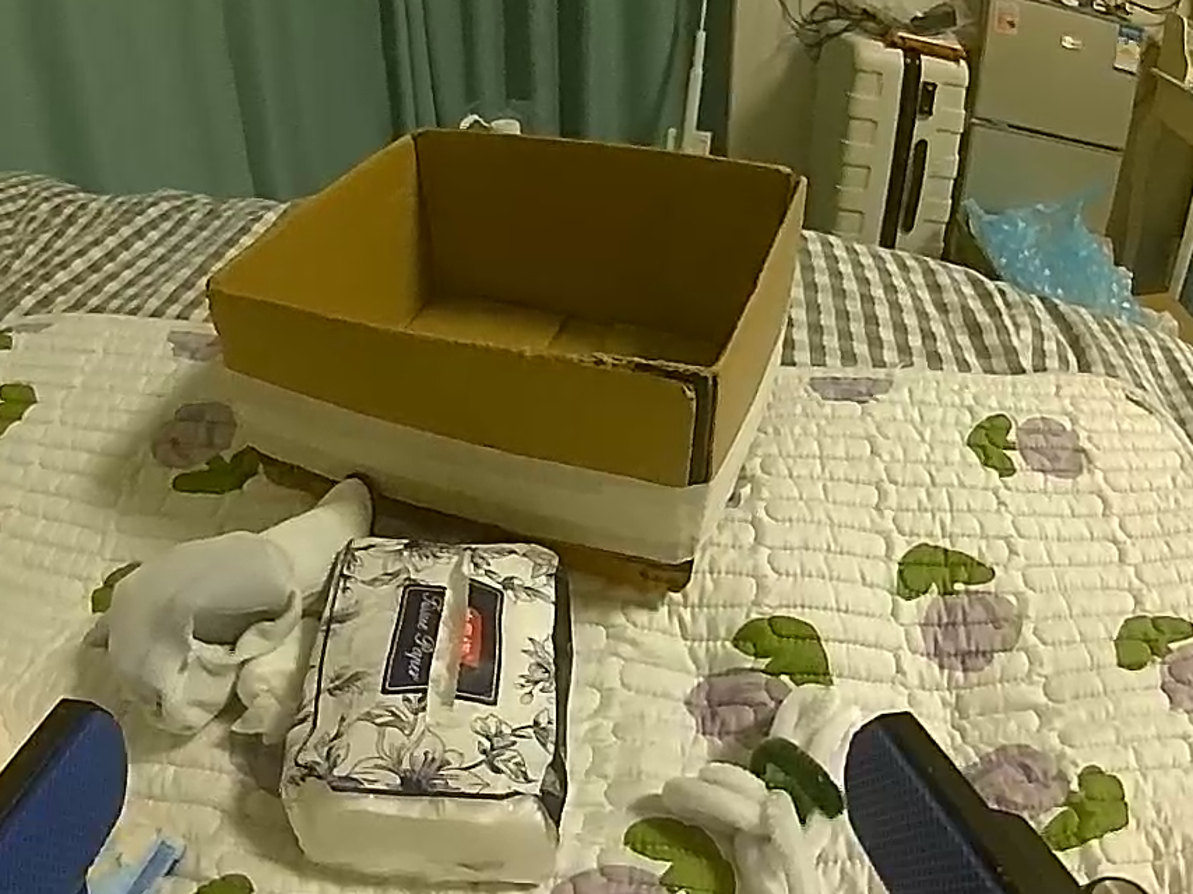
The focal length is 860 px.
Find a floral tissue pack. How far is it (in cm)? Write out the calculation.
Position in the image: (435, 713)
Edges: (298, 709), (565, 717)
Span in the image = √((565 - 298)² + (717 - 709)²) = 267 px
Physical span ≈ 8.6 cm
Depth = focal length × physical span / span in the image = 860 × 8.6 / 267 = 27.7 cm
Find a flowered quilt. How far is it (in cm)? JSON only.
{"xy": [982, 530], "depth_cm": 35.5}
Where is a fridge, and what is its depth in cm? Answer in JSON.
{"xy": [1045, 84], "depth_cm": 140.3}
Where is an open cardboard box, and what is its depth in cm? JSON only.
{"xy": [532, 305], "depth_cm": 49.4}
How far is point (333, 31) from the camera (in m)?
1.819
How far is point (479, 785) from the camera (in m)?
0.240
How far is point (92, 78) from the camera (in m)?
1.107
